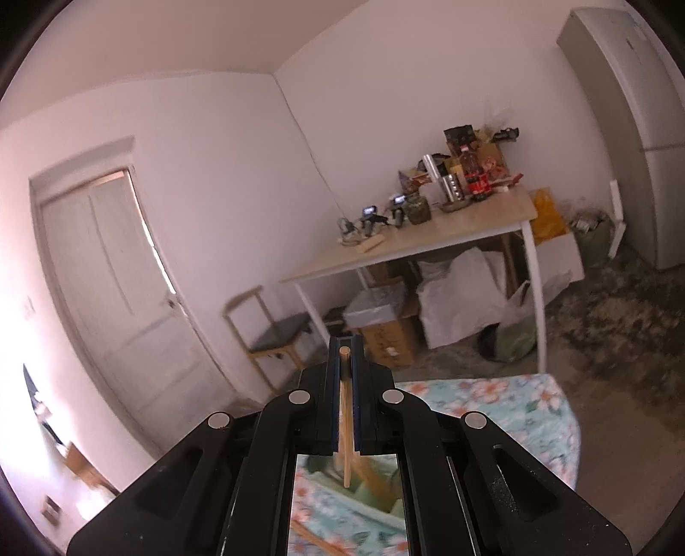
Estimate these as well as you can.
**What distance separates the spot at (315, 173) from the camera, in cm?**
245.5 cm.

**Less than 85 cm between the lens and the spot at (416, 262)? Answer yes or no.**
No.

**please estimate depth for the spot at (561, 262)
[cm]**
118.0 cm.

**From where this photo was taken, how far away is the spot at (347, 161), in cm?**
227.2 cm.

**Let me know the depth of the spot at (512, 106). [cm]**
129.8 cm.

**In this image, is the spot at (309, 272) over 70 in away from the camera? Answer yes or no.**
No.

